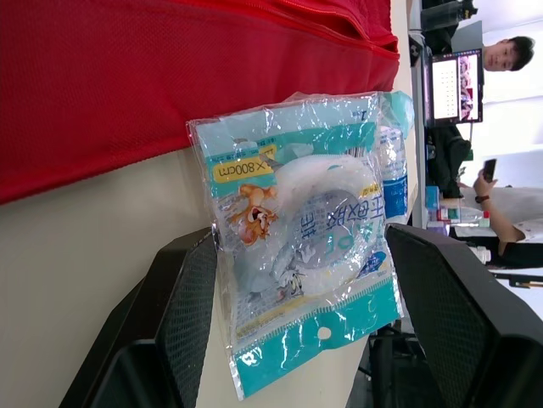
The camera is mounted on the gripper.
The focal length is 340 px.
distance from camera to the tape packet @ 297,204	11.4 cm
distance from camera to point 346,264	13.1 cm
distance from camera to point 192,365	7.4 cm
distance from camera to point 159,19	7.5 cm
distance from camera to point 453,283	6.5 cm
